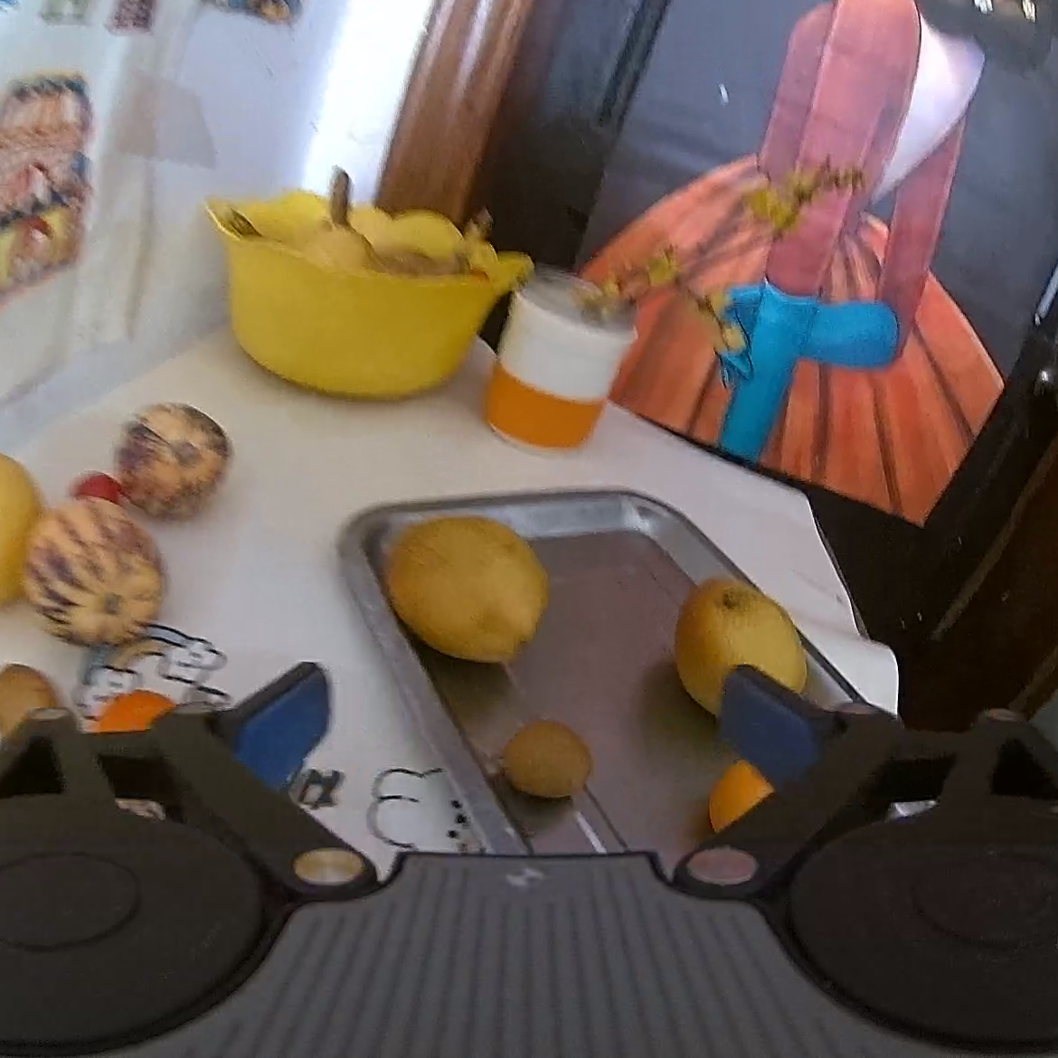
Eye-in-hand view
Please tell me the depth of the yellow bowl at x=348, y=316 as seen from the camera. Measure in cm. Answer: about 35.7 centimetres
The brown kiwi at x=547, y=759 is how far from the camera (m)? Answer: about 0.211 metres
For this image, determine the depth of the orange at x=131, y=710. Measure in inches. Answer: about 6.4 inches
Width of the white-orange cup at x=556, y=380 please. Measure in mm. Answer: about 78 millimetres
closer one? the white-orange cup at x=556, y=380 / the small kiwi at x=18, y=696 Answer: the small kiwi
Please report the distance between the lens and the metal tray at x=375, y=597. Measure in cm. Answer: about 26.1 centimetres
